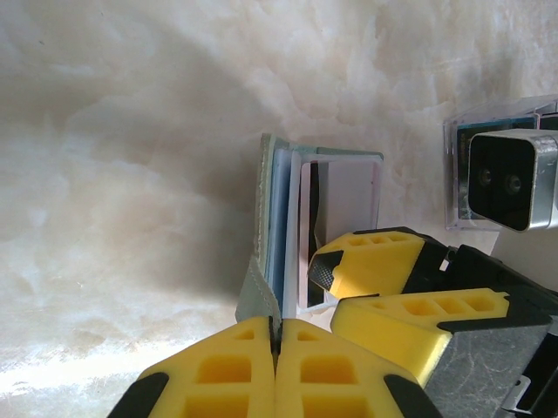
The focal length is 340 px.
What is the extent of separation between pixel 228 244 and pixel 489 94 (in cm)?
32.0

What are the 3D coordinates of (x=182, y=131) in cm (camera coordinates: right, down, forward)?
(-4.1, -3.6, 15.4)

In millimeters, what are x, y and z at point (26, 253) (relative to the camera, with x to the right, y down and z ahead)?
(-91, 15, 125)

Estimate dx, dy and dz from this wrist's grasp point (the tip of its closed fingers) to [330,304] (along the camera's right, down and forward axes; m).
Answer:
(0.032, 0.019, 0.104)

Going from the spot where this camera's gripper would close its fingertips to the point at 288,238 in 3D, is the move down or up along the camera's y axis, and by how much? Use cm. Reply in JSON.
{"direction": "up", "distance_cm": 2.1}

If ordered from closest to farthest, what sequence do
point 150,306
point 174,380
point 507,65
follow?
point 174,380, point 150,306, point 507,65

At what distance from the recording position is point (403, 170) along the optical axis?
26.7 centimetres

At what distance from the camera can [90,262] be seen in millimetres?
139

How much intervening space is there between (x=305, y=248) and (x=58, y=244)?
0.367ft

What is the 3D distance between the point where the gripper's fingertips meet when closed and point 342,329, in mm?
45

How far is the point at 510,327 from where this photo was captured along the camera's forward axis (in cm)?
11.0

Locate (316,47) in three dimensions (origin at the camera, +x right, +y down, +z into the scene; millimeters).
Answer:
(24, -93, 194)

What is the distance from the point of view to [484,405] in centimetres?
11.7

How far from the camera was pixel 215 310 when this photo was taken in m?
0.181

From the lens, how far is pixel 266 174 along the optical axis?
0.161 meters

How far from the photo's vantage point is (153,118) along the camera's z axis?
146 millimetres

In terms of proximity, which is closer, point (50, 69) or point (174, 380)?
point (174, 380)

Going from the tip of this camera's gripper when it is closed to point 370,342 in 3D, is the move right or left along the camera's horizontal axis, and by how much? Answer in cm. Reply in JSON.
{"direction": "right", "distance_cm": 3.4}

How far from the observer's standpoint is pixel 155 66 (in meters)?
0.143

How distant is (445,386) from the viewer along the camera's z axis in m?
0.113

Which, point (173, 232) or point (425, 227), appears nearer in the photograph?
point (173, 232)

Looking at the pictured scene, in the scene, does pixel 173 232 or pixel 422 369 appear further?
pixel 173 232

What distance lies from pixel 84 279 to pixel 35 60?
0.083 metres

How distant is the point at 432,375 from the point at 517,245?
0.101m

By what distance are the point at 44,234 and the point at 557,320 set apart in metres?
0.186

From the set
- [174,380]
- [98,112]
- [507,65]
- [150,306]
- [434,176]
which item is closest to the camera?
[174,380]

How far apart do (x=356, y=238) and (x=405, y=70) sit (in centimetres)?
14.3
